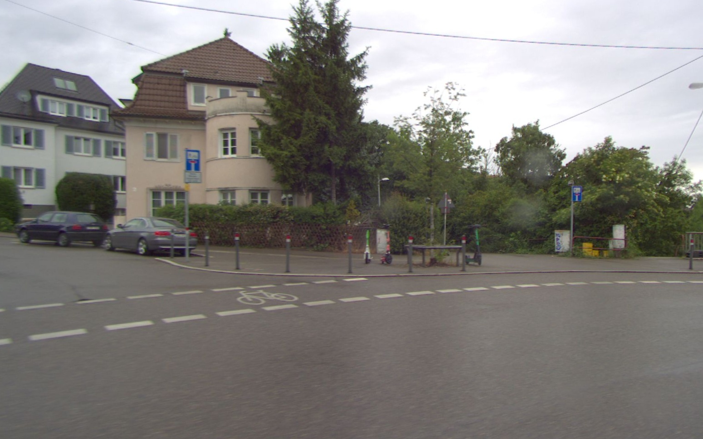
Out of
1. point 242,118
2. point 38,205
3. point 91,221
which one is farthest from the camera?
point 38,205

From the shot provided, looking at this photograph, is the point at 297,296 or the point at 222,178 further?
the point at 222,178

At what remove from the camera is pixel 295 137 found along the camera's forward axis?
21716 mm

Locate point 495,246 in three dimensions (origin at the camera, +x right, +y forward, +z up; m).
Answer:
(8.44, 25.65, -1.53)

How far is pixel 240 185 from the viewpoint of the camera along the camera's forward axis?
24.0m

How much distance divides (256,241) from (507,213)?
1421 centimetres

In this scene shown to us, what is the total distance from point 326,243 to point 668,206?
29.1m

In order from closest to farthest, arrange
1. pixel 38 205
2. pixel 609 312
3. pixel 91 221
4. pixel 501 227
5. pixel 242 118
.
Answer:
pixel 609 312 → pixel 91 221 → pixel 242 118 → pixel 501 227 → pixel 38 205

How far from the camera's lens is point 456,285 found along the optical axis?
911 cm

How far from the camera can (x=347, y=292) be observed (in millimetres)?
8020

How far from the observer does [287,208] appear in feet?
67.9

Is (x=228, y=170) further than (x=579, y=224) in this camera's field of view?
Yes

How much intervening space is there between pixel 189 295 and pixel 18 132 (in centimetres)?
3593

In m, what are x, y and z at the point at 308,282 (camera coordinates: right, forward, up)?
(-0.85, 9.00, -1.22)

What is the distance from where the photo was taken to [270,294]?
7.90 metres

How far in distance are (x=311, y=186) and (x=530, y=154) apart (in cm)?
1837

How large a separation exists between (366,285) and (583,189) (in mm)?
15836

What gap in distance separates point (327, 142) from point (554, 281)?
49.1ft

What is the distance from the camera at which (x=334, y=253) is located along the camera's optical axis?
1789 centimetres

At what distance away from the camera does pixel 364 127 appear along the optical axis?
72.7ft

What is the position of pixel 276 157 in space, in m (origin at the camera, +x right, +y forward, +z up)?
(-3.38, 20.81, 2.72)

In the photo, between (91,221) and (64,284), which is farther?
(91,221)

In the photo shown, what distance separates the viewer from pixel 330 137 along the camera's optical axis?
23.4 m
